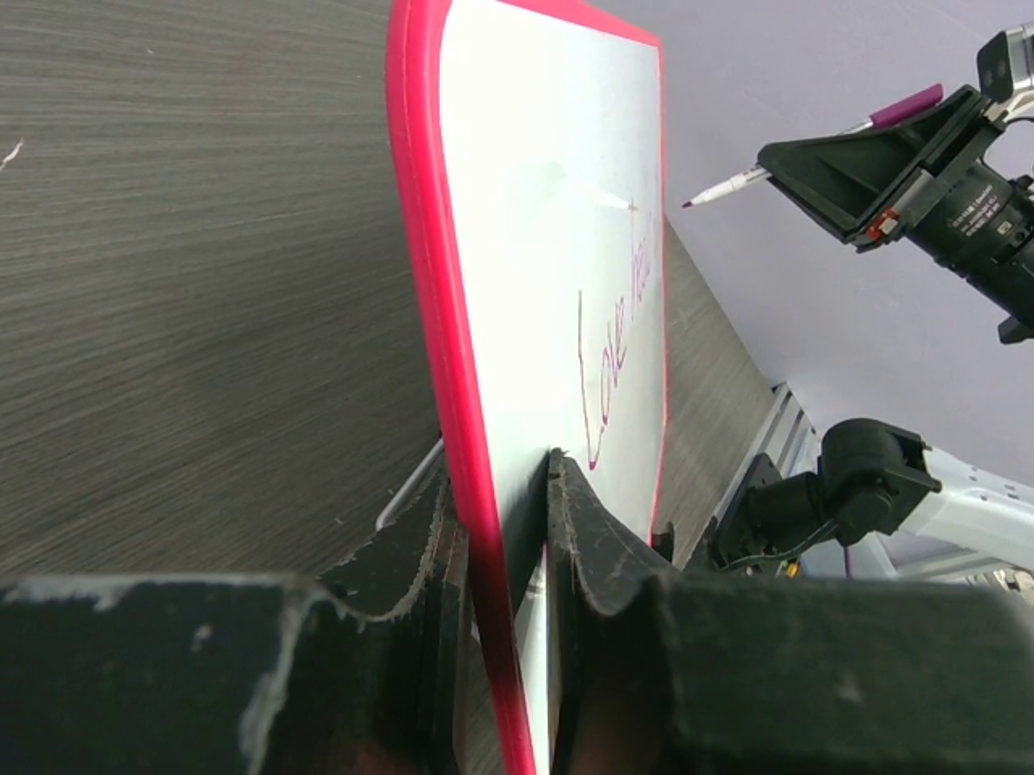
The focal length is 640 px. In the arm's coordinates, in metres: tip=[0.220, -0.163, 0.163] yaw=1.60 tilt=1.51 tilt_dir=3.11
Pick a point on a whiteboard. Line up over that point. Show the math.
Whiteboard: pixel (546, 262)
Spot straight below the gripper: (504, 468)
Gap right in the image ≈ -0.013 m (measured parallel to the ground, though from here the point appears right of the landing spot)
Gap up in the image ≈ 0.035 m
Image right, in the arm's axes = (cos(yaw), sin(yaw)) = (cos(1.60), sin(1.60)) = (-0.029, 1.000)
Image up, in the arm's axes = (-sin(yaw), cos(yaw)) = (-1.000, -0.029)
Move = gap right × image right + gap up × image up = -0.013 × (-0.029, 1.000) + 0.035 × (-1.000, -0.029) = (-0.035, -0.014) m
Goal = tip + move = (0.220, -0.163) + (-0.035, -0.014) = (0.185, -0.177) m
Distance to move = √((-0.035)² + (-0.014)²) = 0.038 m
Already lined up (within 0.02 m)? 0.038 ≥ 0.02, so no
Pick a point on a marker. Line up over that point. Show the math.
Marker: pixel (928, 97)
Spot straight below the gripper: (504, 468)
Gap right in the image ≈ 0.250 m
Gap up in the image ≈ 0.301 m
Image right, in the arm's axes = (cos(yaw), sin(yaw)) = (cos(1.60), sin(1.60)) = (-0.029, 1.000)
Image up, in the arm's axes = (-sin(yaw), cos(yaw)) = (-1.000, -0.029)
Move = gap right × image right + gap up × image up = 0.250 × (-0.029, 1.000) + 0.301 × (-1.000, -0.029) = (-0.308, 0.241) m
Goal = tip + move = (0.220, -0.163) + (-0.308, 0.241) = (-0.088, 0.078) m
Distance to move = √((-0.308)² + 0.241²) = 0.391 m
Already lined up (within 0.02 m)? 0.391 ≥ 0.02, so no
